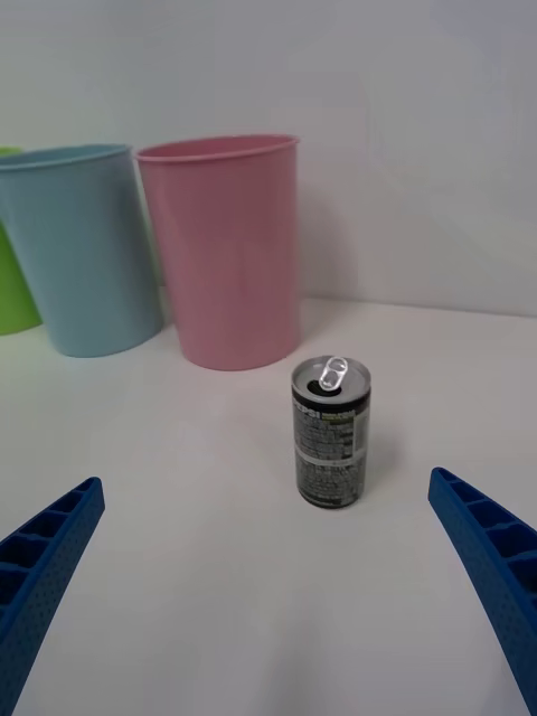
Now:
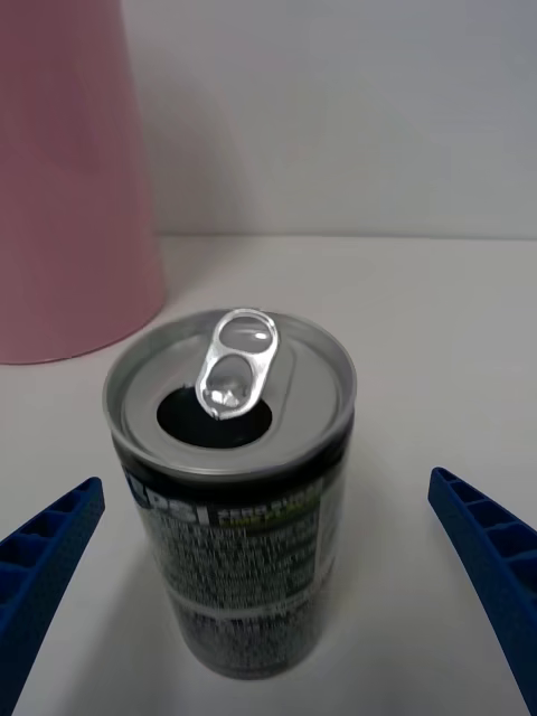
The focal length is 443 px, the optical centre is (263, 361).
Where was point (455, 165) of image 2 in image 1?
[509, 266]
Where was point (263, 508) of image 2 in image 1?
[335, 414]
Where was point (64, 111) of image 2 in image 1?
[267, 248]
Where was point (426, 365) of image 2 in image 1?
[452, 397]
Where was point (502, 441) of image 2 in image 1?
[480, 441]
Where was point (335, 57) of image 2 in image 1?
[424, 198]
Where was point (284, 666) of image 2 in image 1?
[339, 503]
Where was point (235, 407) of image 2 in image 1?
[330, 387]
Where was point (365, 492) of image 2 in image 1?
[394, 452]
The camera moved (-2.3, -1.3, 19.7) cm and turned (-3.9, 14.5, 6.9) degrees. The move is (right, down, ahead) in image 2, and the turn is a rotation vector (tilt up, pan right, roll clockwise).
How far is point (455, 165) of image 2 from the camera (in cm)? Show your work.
Match in image 1: (509, 266)
Lens distortion: small
Corrected for the turn = (509, 266) rotated by (3.9, -14.5, -6.9) degrees = (368, 224)
Shift in x = 368 - 455 = -87 px
Pixels from centre = 368 - 263 = 105 px
Depth = (focal length * move right - pixels from centre * move ahead) / shift = (443 * (-2.3) - 105 * 19.7) / (-87) = (-1018.9 - 2068.5) / (-87) = -3087.4 / (-87) = 35.5 cm
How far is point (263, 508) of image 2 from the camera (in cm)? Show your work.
Match in image 1: (335, 414)
Lens distortion: small
Corrected for the turn = (335, 414) rotated by (3.9, -14.5, -6.9) degrees = (226, 381)
Shift in y = 381 - 508 = -127 px
Pixels from centre = 381 - 361 = 20 px
Depth = (focal length * move down - pixels from centre * move ahead) / shift = (443 * (-1.3) - 20 * 19.7) / (-127) = (-575.9 - 394) / (-127) = -969.9 / (-127) = 7.6 cm
